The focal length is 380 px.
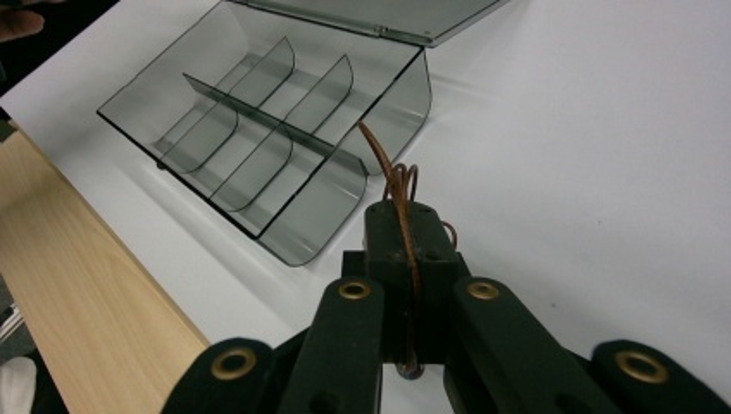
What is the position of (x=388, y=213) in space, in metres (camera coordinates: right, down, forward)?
(0.007, 0.002, 0.102)

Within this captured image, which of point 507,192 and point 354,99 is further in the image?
point 354,99

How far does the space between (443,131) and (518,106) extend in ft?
0.138

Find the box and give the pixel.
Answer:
[259,130]

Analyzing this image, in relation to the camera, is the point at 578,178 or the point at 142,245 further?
the point at 142,245

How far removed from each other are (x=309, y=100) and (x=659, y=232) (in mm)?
183

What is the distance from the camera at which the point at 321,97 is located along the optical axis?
0.229 meters

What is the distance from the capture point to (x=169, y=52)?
0.262 m

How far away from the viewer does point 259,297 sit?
7.53 inches

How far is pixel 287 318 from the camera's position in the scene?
0.594 feet

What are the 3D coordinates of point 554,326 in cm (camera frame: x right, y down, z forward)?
(7.4, 4.7, 14.6)

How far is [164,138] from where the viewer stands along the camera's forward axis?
283mm

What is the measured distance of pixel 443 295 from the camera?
0.077m

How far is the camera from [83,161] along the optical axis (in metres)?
0.303

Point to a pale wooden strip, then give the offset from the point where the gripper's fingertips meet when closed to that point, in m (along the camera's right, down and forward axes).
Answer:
(78, 285), offset (-0.212, 0.049, 0.151)

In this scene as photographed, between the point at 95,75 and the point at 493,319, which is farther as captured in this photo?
the point at 95,75

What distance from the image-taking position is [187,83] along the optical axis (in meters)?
0.281

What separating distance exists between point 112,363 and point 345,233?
0.163 meters

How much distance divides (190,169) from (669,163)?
26.5 centimetres
